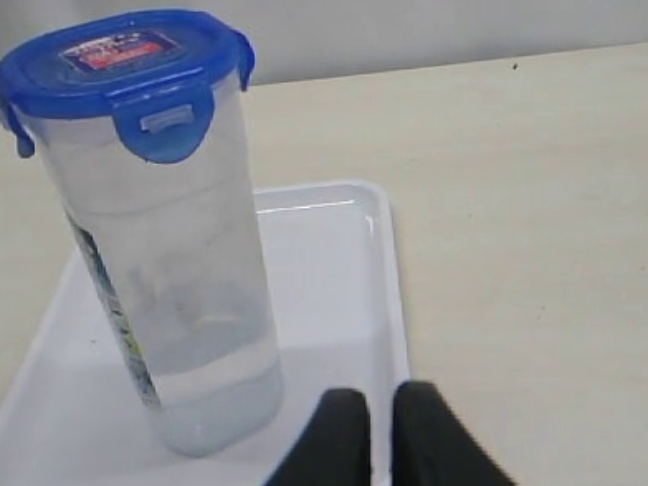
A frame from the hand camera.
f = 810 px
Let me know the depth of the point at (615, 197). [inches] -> 20.3 inches.
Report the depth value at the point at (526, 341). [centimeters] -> 41.3 centimeters.
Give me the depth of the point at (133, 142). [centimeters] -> 26.8 centimeters.
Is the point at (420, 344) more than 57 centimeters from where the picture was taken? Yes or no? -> No.
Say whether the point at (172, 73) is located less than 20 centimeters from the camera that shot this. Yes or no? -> No.
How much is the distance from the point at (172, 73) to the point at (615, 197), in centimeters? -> 34.4 centimeters.
